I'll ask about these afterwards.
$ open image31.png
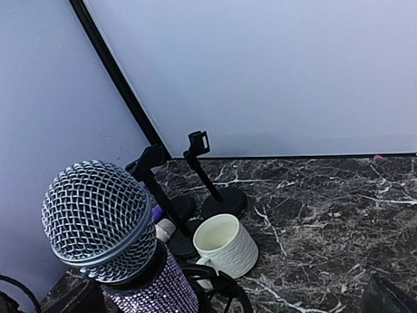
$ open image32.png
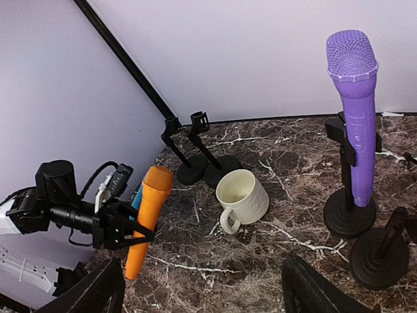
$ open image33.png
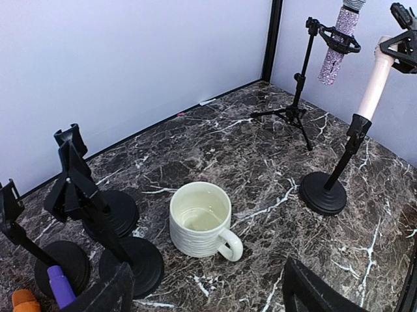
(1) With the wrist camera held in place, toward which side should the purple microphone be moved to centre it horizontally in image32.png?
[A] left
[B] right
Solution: [A] left
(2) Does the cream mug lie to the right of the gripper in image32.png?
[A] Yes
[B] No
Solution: [A] Yes
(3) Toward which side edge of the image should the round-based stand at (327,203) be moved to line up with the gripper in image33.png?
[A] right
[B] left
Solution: [B] left
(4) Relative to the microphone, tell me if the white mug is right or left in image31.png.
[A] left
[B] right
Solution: [B] right
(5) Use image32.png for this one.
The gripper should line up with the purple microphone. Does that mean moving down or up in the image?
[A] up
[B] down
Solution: [A] up
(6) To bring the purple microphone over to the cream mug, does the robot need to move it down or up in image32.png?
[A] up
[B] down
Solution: [B] down
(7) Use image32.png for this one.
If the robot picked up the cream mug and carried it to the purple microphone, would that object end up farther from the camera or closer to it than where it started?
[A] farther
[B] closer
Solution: [B] closer
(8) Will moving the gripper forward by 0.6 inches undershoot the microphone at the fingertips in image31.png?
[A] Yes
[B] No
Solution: [A] Yes
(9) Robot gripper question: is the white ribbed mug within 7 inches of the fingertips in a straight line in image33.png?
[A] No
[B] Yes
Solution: [A] No
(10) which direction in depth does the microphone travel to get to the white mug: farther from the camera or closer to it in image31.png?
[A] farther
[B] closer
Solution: [A] farther
